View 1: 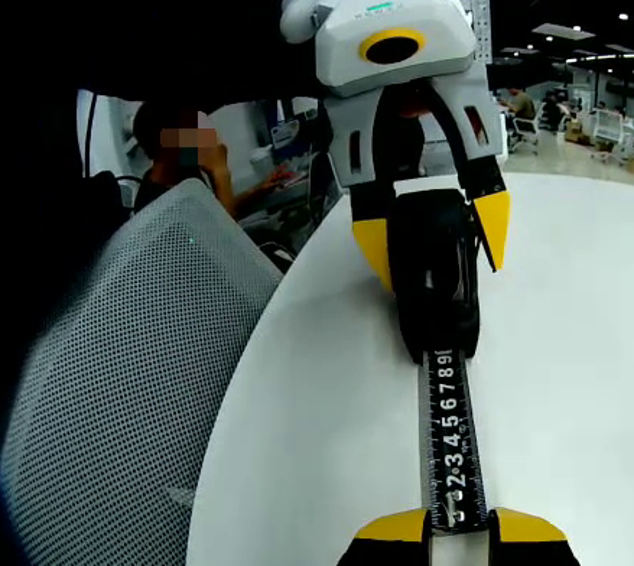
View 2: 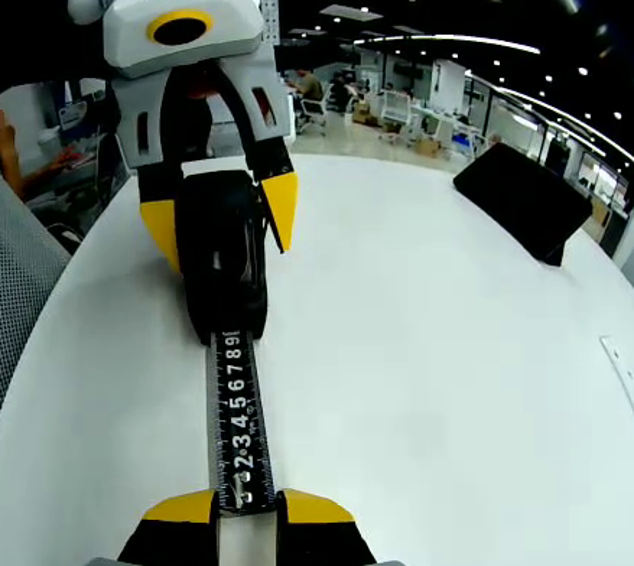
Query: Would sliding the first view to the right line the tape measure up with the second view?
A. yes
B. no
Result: B. no
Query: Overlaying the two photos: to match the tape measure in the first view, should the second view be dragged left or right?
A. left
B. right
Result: B. right
